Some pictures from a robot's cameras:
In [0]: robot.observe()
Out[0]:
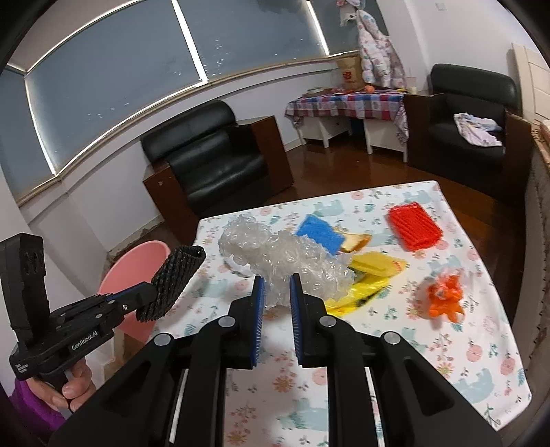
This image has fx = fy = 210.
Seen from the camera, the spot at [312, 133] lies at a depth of two hundred nine centimetres.
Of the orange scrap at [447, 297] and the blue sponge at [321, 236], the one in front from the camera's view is the orange scrap.
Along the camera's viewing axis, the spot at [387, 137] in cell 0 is one hundred thirty-nine centimetres out.
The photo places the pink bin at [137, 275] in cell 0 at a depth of forty-five centimetres.
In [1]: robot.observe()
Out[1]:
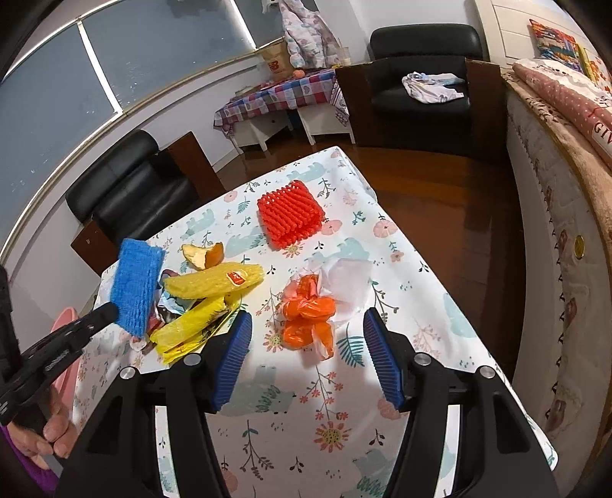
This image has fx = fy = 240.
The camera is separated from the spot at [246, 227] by twenty-nine centimetres.
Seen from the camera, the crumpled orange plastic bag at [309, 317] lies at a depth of thirteen centimetres.
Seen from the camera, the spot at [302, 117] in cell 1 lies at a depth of one hundred fifty centimetres.
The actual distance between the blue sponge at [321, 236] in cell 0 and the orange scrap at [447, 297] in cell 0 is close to sixteen centimetres.
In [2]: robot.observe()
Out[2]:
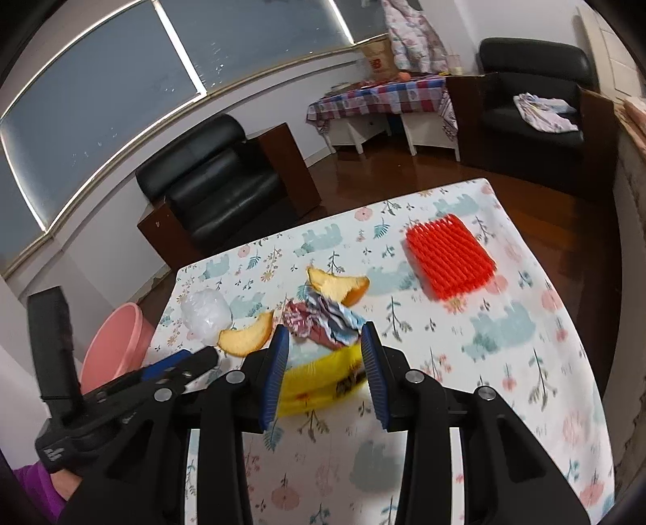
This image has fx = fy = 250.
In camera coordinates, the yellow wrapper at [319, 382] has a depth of seventeen centimetres.
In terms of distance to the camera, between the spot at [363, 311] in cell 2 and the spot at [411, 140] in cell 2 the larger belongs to the spot at [411, 140] in cell 2.
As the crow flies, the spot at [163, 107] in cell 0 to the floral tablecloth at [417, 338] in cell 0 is one hundred ninety-eight centimetres.
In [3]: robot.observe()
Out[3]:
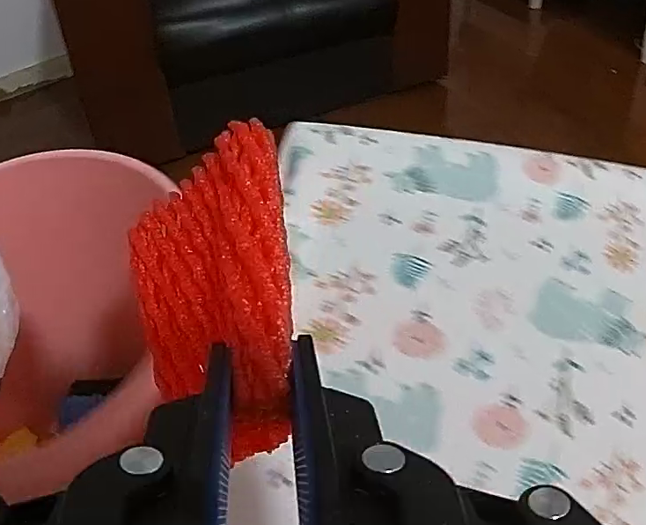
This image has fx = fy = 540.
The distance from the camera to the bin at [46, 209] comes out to thirty-three centimetres.
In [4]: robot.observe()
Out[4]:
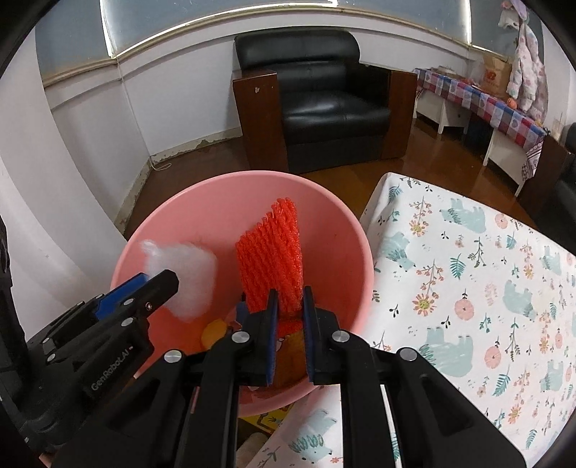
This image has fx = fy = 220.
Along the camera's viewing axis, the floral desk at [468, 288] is fifteen centimetres out.
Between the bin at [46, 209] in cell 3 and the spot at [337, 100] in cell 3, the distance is one hundred three centimetres.
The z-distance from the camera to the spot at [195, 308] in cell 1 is eighteen centimetres.
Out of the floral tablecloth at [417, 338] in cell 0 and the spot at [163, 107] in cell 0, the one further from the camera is the spot at [163, 107] in cell 0.
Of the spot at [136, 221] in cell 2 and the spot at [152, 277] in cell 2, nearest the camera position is the spot at [136, 221] in cell 2.
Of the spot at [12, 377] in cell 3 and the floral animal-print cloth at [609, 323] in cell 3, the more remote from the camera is the spot at [12, 377] in cell 3.
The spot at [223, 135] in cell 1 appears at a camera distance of one hundred ninety-nine centimetres.
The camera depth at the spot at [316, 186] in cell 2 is one hundred seventy-one centimetres.
